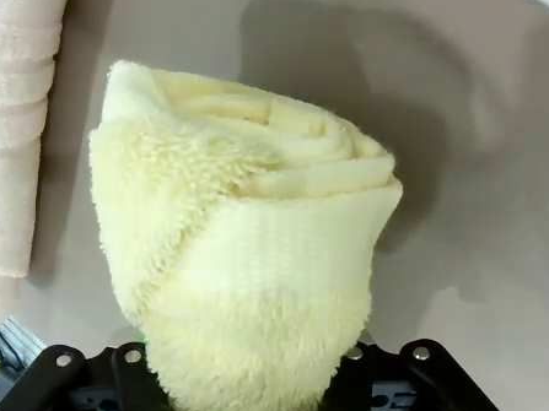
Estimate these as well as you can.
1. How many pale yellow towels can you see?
Just one.
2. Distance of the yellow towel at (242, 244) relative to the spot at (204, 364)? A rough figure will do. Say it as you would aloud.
Thirty millimetres.
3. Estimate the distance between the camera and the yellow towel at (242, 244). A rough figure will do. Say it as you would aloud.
Eighty-seven millimetres.
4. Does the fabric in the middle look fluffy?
Yes, it does.
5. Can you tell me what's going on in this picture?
A rolled-up pale yellow towel sits between the black fingers of a gripper above a plain greyish surface, with a paler rolled item at the left edge.
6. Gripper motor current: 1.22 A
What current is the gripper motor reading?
The gripper motor current is 1.22 A.
